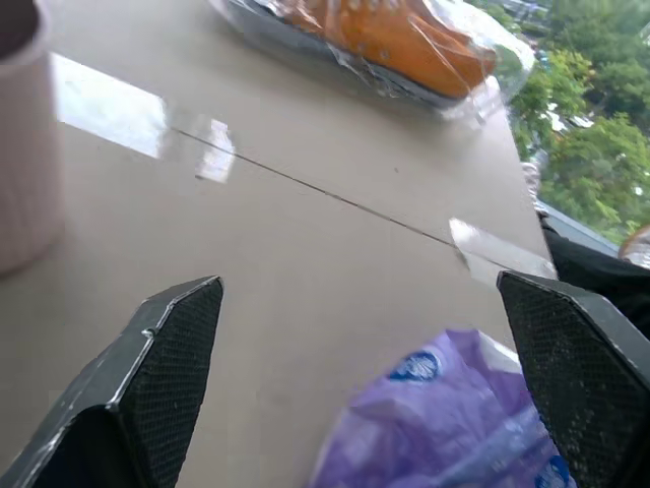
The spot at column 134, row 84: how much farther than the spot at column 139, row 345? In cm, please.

21.0 cm.

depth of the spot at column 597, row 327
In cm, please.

6.7 cm.

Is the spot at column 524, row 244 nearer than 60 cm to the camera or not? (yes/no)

Yes.

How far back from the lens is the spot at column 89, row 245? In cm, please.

18.5 cm.

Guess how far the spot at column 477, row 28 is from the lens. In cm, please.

38.3 cm.

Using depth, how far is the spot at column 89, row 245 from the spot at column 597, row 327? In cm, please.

19.4 cm.

